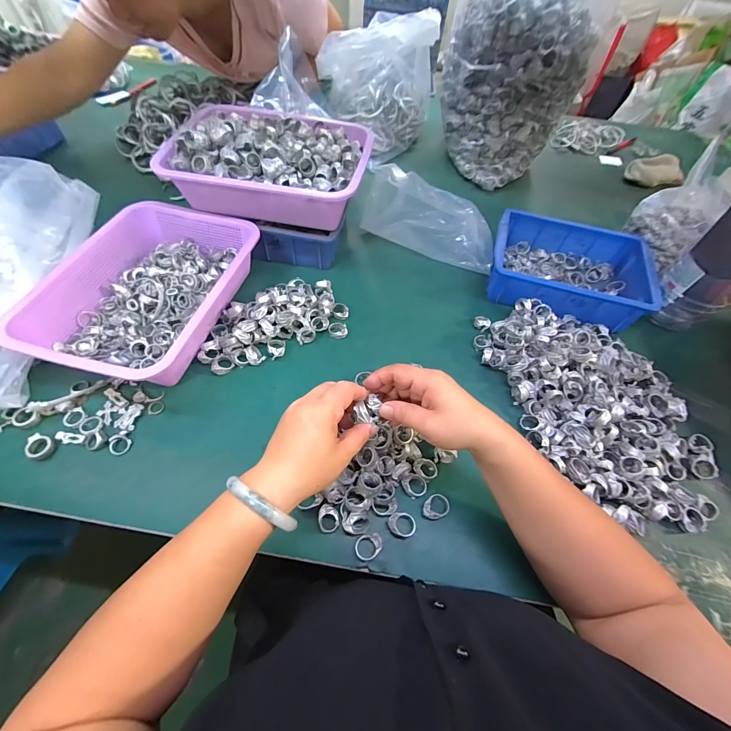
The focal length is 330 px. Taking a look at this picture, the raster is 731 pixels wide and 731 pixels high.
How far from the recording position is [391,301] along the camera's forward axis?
1.816 ft

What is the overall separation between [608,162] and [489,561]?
0.941 metres

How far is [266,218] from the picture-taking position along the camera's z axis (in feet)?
1.742

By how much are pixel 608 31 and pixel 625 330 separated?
217.2 centimetres

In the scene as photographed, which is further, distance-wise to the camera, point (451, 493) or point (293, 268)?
point (293, 268)

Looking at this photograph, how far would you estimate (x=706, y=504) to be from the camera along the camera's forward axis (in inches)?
15.40

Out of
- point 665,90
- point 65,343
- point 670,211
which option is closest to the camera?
point 65,343

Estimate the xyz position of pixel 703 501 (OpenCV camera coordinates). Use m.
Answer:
(0.403, 0.162, 0.393)

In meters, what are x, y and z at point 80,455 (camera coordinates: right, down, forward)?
(-0.334, 0.106, 0.386)

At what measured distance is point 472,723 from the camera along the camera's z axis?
172mm

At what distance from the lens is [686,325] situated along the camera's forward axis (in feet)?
1.759

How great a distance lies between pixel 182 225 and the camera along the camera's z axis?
0.543 meters

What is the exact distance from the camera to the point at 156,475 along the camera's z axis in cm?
38.9

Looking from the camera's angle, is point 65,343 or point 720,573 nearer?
point 720,573

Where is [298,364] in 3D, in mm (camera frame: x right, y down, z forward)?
(-98, -1, 478)

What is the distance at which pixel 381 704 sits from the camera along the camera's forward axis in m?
0.177

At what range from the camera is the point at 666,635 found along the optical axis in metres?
0.243

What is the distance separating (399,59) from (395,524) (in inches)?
37.96

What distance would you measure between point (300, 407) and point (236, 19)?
0.849 m

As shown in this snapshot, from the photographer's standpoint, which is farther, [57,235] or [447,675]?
[57,235]

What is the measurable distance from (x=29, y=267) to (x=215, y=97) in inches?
24.38

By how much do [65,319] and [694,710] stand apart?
700mm

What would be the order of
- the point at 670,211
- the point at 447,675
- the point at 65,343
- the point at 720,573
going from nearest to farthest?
the point at 447,675, the point at 720,573, the point at 65,343, the point at 670,211
